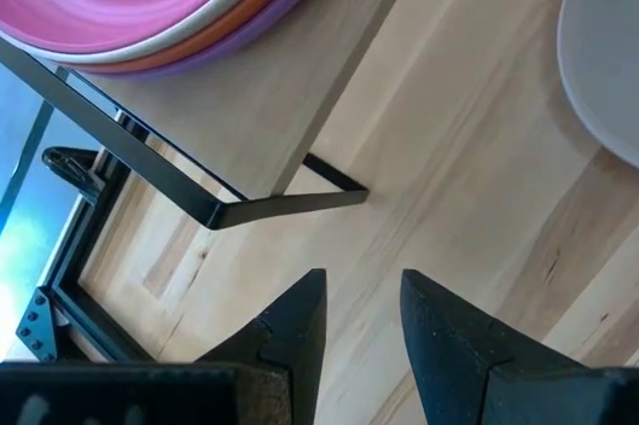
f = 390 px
quick check: the pink plate at [82, 27] left or right of the tool tip
[1] right
[2] left
2
How far forward along the gripper's pointing direction does the pink plate at [82, 27] sit relative to the gripper's fingertips?
[1] 0.214 meters
[2] 0.096 meters
[3] 0.143 meters
[4] 0.064 meters
4
